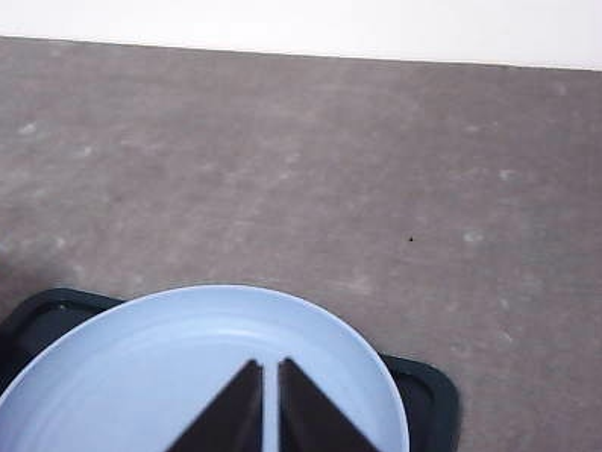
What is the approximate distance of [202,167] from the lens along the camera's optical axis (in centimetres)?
55.2

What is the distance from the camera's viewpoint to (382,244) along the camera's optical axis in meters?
0.464

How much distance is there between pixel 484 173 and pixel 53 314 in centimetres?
32.4

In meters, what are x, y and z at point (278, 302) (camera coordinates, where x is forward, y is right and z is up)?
(0.383, -0.013, -0.043)

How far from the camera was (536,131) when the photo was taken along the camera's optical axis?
570 mm

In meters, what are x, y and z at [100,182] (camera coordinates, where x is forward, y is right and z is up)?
(0.543, -0.161, 0.035)

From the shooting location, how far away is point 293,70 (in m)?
0.688

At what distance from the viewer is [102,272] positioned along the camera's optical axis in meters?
0.454

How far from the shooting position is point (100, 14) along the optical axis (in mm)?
760

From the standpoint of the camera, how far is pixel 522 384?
36.7 centimetres

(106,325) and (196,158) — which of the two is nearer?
(106,325)

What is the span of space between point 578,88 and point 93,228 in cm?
43.5

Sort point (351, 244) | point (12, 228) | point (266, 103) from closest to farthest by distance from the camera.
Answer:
point (351, 244) < point (12, 228) < point (266, 103)

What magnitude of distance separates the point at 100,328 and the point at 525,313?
24.3 cm

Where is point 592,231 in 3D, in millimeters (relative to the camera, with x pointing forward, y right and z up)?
(464, 191, -3)

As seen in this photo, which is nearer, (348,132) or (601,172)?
(601,172)

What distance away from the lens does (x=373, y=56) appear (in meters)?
0.701

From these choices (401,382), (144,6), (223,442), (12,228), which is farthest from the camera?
(144,6)

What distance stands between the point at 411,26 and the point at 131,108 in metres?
0.283

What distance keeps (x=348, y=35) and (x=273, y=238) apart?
307 mm

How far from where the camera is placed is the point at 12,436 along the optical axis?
1.072 feet

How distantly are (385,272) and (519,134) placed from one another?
204mm

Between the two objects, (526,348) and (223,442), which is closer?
(223,442)
